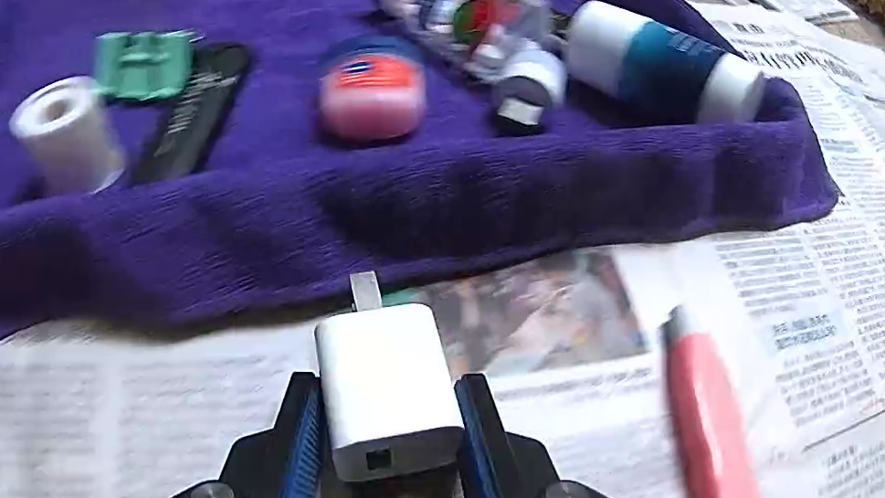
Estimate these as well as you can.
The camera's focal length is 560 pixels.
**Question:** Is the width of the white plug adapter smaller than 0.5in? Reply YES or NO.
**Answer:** NO

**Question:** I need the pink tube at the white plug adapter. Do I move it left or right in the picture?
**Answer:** left

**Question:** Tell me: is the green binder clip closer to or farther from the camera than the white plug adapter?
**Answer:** farther

